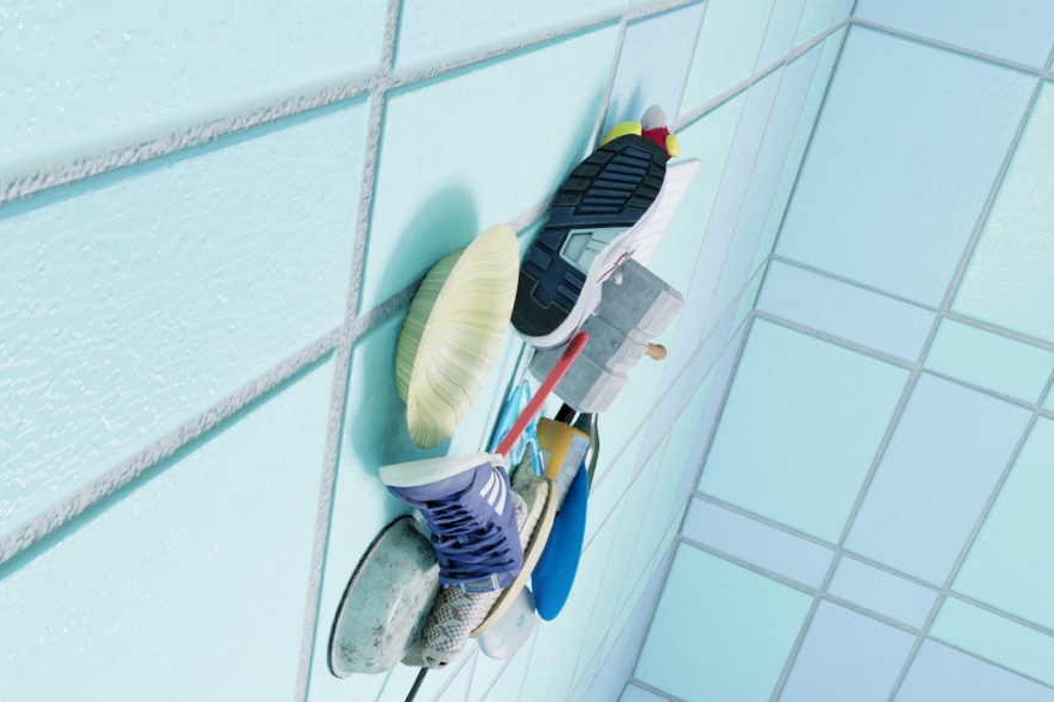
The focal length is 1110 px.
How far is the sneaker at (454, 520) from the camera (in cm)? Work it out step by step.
Opposite edges: (383, 483), (510, 483)
Physical size parallel to the image plane ≈ 10.7 cm
Size in the image = 510 - 383 = 127 px
Depth = focal length × physical size / size in the image = 1110 × 10.7 / 127 = 93.5 cm
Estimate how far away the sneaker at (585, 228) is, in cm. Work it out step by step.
Opposite edges: (653, 140), (513, 327)
Physical size parallel to the image plane ≈ 23.1 cm
Size in the image = √((653 - 513)² + (327 - 140)²) = 234 px
Depth = focal length × physical size / size in the image = 1110 × 23.1 / 234 = 109.6 cm
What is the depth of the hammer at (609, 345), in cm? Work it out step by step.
Opposite edges: (652, 272), (559, 399)
Physical size parallel to the image plane ≈ 18.6 cm
Size in the image = √((652 - 559)² + (399 - 272)²) = 157 px
Depth = focal length × physical size / size in the image = 1110 × 18.6 / 157 = 131.5 cm
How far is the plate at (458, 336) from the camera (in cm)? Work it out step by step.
Opposite edges: (506, 224), (417, 447)
Physical size parallel to the image plane ≈ 18.7 cm
Size in the image = √((506 - 417)² + (447 - 224)²) = 240 px
Depth = focal length × physical size / size in the image = 1110 × 18.7 / 240 = 86.5 cm
